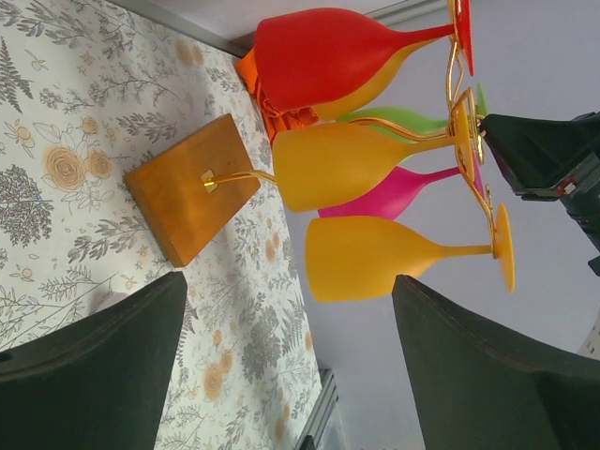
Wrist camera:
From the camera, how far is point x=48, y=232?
33.3 cm
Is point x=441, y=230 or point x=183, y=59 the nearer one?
point x=183, y=59
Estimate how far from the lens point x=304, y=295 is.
92.0 cm
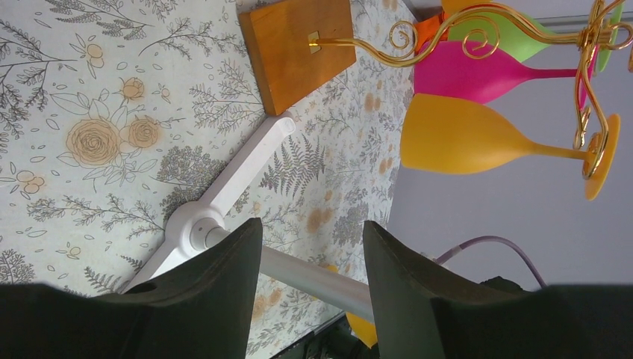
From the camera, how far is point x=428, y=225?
90.1 cm
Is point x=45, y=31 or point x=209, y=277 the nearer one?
point x=209, y=277
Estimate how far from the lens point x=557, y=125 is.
73.6 cm
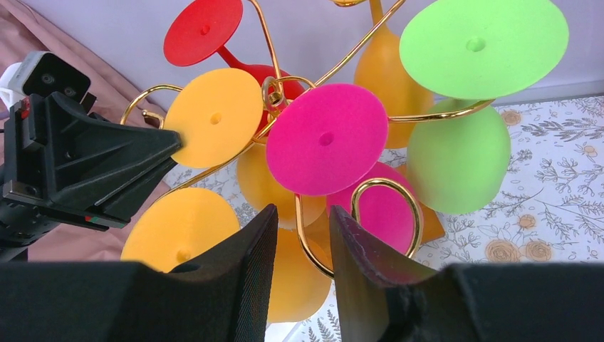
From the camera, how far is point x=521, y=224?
41.1 cm
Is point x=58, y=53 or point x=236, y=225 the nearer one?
point x=236, y=225
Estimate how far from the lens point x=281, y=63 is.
50.5 cm
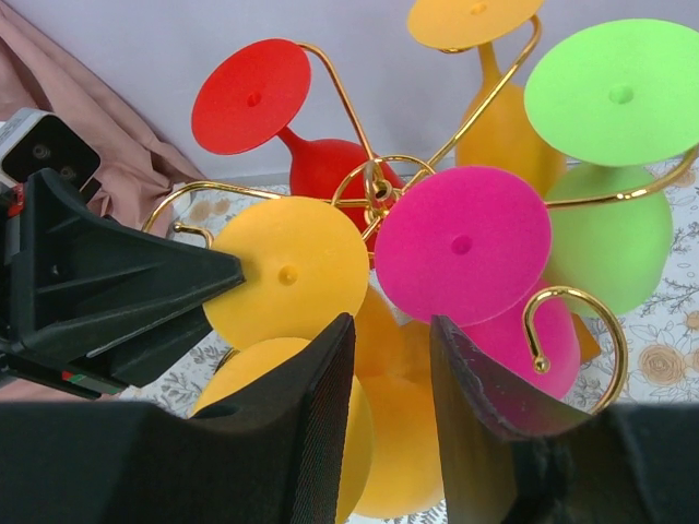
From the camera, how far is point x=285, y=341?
17.3 cm
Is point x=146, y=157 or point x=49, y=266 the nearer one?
point x=49, y=266
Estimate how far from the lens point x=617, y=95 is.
18.3 cm
